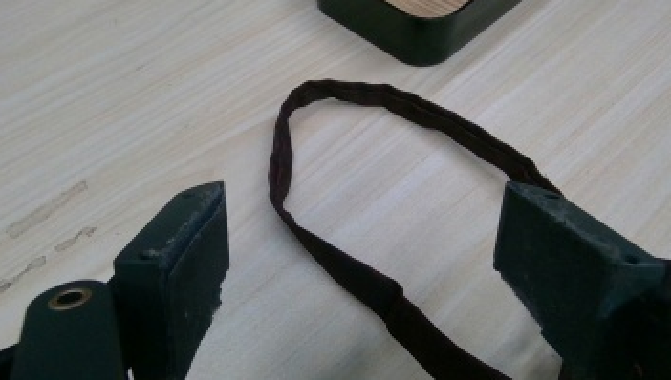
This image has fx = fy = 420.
[request] Is the table near [65, 77] or pixel [104, 289] the nearer one?
1) pixel [104, 289] 2) the table near [65, 77]
[reply] 1
[request] Does pixel [192, 132] lie beyond 28 centimeters of the camera?
1) Yes 2) No
[reply] 2
[request] in the picture how much farther away pixel [442, 88] is than pixel [551, 298]
1) 13 centimeters 2) 7 centimeters
[reply] 1
[request] What is the distance between the camera and pixel [398, 285]?
1) 7 centimeters 2) 35 centimeters 3) 3 centimeters 4) 16 centimeters
[reply] 4
[request] Work out how far pixel [104, 289] is from the table near [65, 77].
1) 31 centimeters 2) 44 centimeters 3) 22 centimeters 4) 16 centimeters
[reply] 3
[request] Depth of pixel [463, 356] from the viewer?
1) 23 centimeters 2) 15 centimeters 3) 9 centimeters 4) 6 centimeters
[reply] 2
